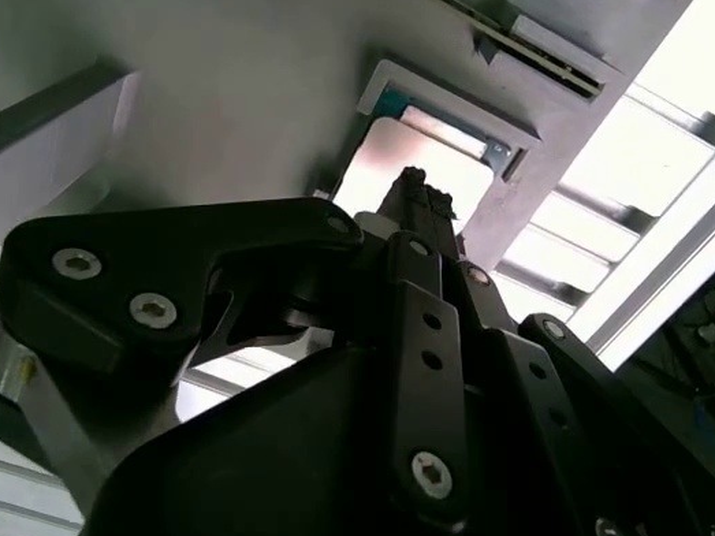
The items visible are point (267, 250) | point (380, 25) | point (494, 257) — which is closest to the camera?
point (267, 250)

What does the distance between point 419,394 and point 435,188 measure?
10.8 cm

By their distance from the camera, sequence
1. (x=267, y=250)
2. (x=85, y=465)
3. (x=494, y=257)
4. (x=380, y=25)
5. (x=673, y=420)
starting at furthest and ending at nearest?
(x=673, y=420) > (x=494, y=257) > (x=380, y=25) > (x=267, y=250) > (x=85, y=465)

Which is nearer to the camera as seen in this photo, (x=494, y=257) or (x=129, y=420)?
(x=129, y=420)

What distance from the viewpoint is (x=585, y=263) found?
21.2 centimetres

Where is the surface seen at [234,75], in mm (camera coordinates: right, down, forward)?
(-39, -62, 172)

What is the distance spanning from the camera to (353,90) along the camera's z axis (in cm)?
17.3

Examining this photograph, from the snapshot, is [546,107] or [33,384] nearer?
[33,384]

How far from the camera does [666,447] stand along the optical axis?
0.092 meters

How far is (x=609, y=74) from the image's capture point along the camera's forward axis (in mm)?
142

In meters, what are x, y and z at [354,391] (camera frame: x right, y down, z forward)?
(0.000, 0.018, 0.080)

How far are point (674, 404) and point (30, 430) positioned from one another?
161.2cm

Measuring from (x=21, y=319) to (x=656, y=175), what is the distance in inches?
7.69

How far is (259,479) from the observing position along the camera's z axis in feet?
0.203

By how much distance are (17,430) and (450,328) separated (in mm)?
69

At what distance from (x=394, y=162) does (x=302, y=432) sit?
0.114 m

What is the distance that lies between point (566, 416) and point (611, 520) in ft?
0.062

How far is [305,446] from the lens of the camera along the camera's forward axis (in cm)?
6.8

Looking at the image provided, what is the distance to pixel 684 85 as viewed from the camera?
0.170 metres

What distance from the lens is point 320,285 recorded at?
0.110 m

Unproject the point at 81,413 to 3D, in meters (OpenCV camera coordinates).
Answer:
(-0.034, 0.018, 0.068)

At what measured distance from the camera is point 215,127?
0.183 m

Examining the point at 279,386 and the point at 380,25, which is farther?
the point at 380,25
